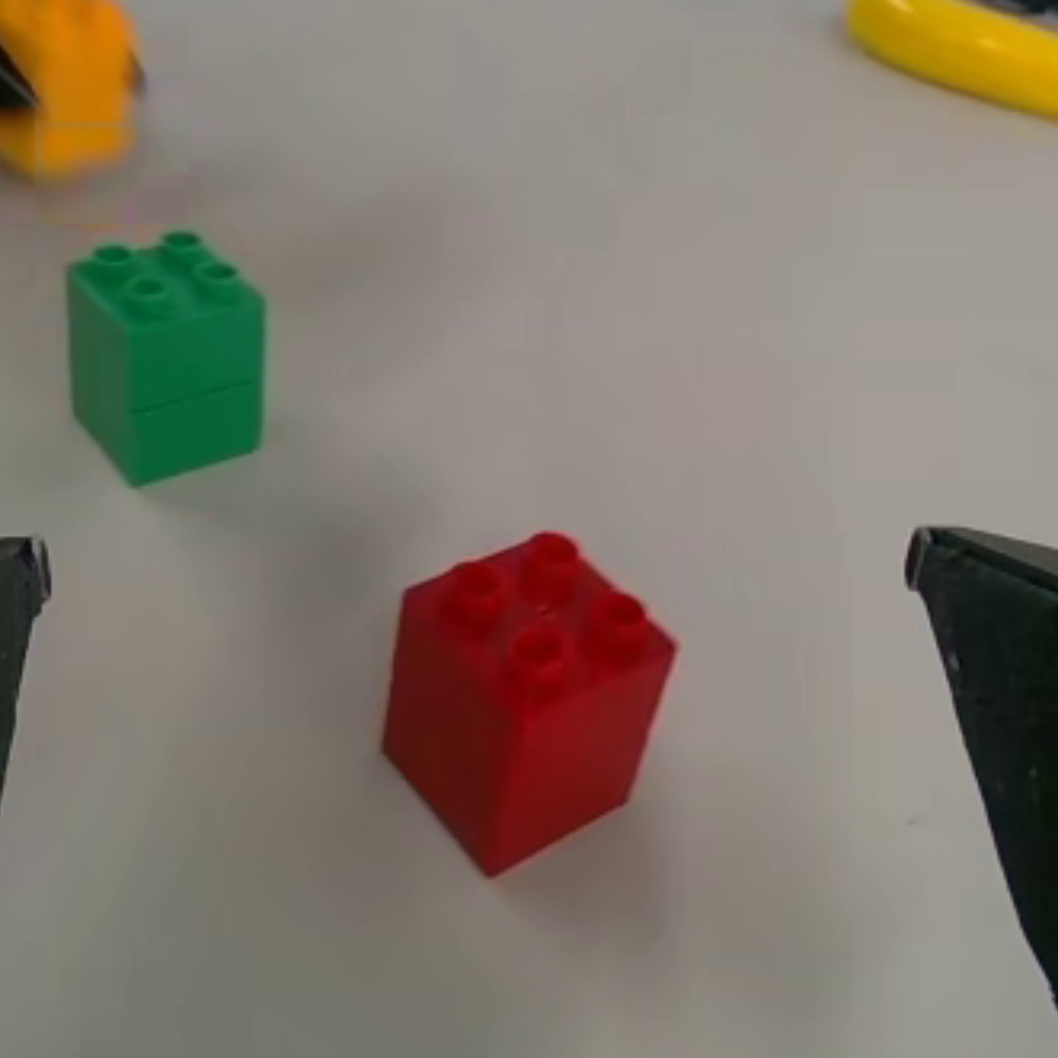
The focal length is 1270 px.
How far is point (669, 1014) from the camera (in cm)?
18.8
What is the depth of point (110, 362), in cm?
25.5
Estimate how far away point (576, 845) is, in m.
0.21
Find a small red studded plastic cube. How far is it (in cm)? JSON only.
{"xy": [532, 669], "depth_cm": 17.9}
